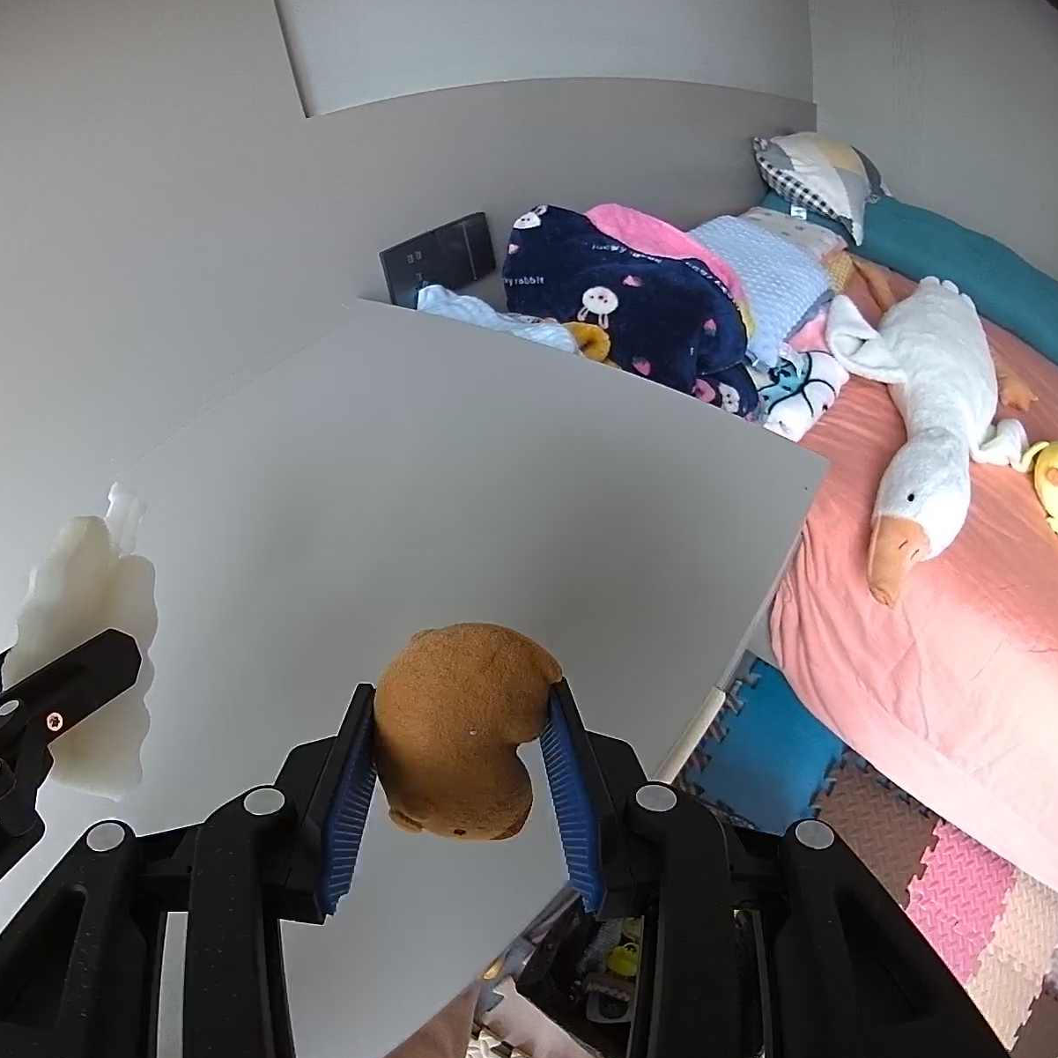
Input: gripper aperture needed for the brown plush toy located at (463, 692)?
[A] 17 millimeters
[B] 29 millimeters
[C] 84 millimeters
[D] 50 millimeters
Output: B
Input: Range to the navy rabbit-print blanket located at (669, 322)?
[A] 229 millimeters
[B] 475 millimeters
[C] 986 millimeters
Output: B
